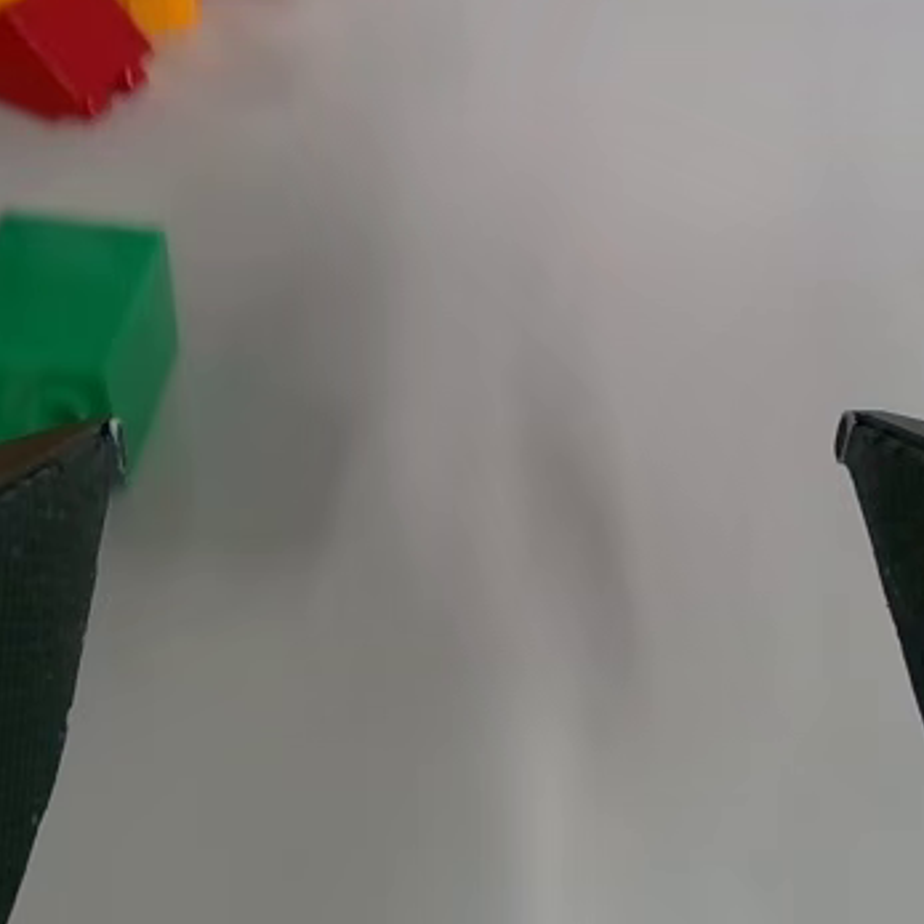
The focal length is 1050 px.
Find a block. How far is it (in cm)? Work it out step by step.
Pixel: (65, 46)
Opposite edges: (0, 100), (122, 9)
Apparent size = sqrt((122 - 0)^2 + (100 - 9)^2) = 152 px
True size: about 3.8 cm
Distance from the camera = focal length * true size / apparent size = 1050 * 3.8 / 152 = 26.2 cm
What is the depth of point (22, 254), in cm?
18.4
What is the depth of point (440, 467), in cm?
20.2
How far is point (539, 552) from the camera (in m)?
0.19
